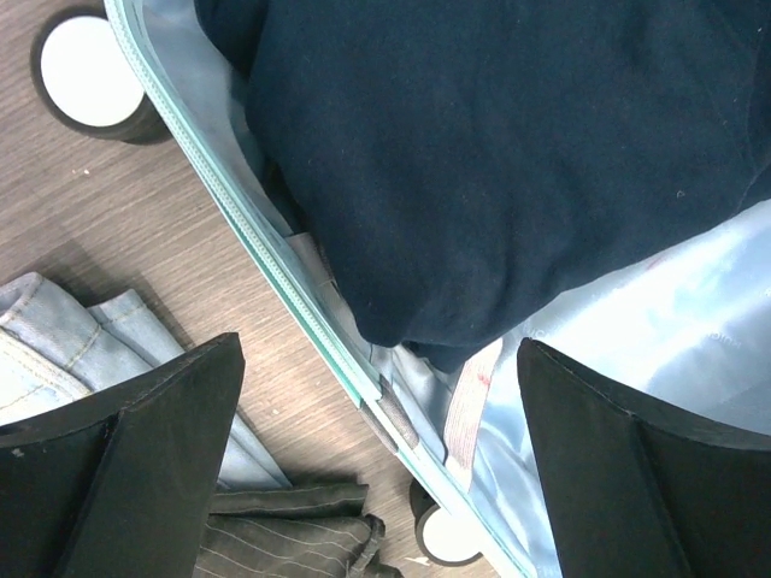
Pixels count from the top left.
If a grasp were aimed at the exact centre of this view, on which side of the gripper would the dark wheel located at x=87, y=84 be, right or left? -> Left
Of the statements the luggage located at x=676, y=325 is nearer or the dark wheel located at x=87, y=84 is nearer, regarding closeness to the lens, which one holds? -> The dark wheel is nearer
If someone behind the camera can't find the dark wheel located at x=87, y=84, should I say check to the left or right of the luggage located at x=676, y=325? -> Left
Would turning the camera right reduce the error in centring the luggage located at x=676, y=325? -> Yes
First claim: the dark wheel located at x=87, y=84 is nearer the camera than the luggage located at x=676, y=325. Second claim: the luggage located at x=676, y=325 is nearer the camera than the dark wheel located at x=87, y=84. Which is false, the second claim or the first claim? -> The second claim
